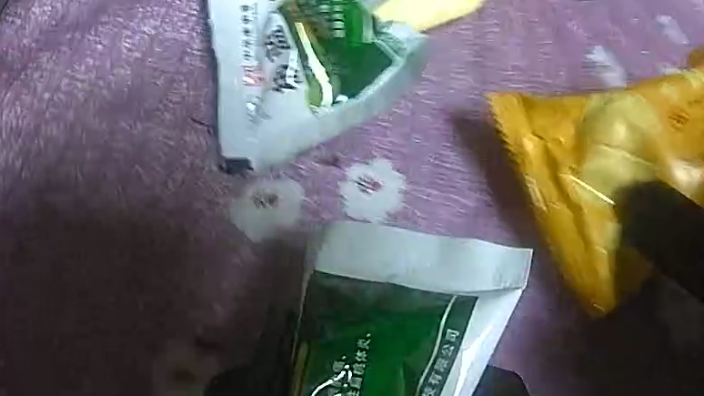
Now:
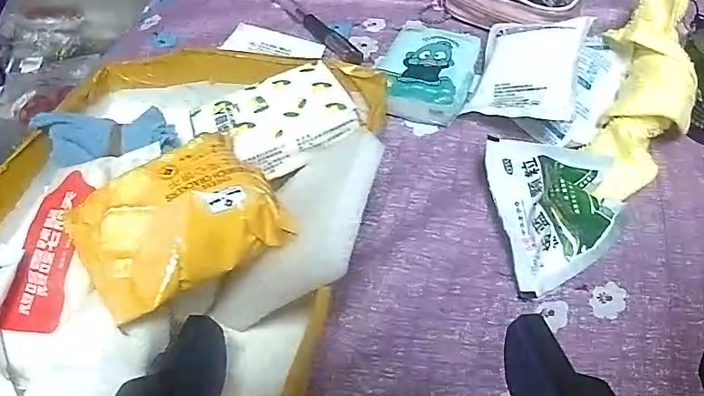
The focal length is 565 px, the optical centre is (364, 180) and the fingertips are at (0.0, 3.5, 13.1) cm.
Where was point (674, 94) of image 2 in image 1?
out of view
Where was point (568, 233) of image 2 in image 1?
[319, 68]
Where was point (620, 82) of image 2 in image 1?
out of view
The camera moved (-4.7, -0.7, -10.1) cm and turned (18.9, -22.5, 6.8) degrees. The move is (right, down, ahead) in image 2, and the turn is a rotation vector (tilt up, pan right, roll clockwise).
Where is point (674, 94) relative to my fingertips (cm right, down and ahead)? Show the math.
In image 1: out of view, so can't triangulate
Estimated depth ≈ 27.3 cm
Right of the camera ≈ 17.0 cm
Down from the camera ≈ -4.7 cm
Offset = (right, down, depth) - fingertips = (17.0, -4.7, 27.3) - (0.0, 3.5, 13.1) = (17.0, -8.2, 14.2) cm
Between the fingers? no
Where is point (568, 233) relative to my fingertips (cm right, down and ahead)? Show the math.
In image 1: (319, 68)
Lens distortion: too large to triangulate
Estimated depth ≈ 24.8 cm
Right of the camera ≈ 9.4 cm
Down from the camera ≈ 2.4 cm
Offset = (right, down, depth) - fingertips = (9.4, 2.4, 24.8) - (0.0, 3.5, 13.1) = (9.4, -1.1, 11.7) cm
Between the fingers? no
